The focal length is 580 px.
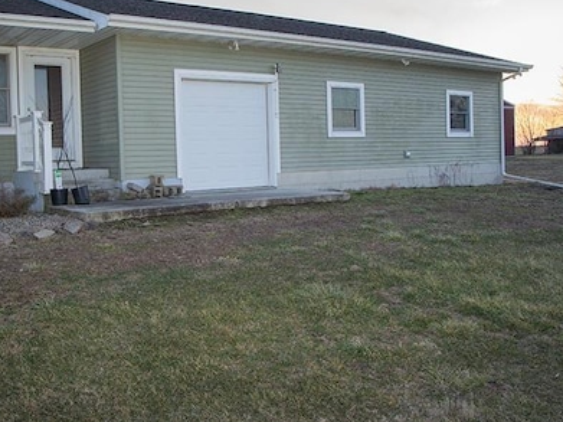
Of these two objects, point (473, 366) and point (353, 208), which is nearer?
point (473, 366)

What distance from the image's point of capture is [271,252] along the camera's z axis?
6089 millimetres

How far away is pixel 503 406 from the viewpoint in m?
2.83

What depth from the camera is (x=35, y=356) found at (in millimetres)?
3290

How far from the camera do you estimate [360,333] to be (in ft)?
12.4

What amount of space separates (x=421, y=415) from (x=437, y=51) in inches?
531

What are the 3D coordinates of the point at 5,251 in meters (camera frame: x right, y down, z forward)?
(-2.94, 0.43, 6.02)

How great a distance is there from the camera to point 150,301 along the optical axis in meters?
4.35

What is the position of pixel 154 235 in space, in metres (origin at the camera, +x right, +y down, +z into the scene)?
(-1.55, 0.30, 7.00)

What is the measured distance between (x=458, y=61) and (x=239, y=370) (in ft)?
43.1

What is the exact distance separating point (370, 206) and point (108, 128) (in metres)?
4.72

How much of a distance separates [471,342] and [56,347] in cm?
252

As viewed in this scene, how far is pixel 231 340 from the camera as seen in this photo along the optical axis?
3600mm

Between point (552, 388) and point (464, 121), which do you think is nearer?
point (552, 388)

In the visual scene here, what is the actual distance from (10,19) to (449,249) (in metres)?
7.11

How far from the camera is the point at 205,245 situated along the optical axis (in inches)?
253

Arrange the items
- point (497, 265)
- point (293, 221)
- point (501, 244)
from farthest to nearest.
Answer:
1. point (293, 221)
2. point (501, 244)
3. point (497, 265)

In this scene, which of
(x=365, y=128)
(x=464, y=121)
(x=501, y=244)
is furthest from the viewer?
(x=464, y=121)

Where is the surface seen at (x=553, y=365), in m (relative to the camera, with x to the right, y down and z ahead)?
(1.51, 0.85, 3.35)

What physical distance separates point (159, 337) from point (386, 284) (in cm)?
211

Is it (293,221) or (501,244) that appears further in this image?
(293,221)

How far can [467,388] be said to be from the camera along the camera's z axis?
3016 millimetres

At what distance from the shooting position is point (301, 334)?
12.3ft
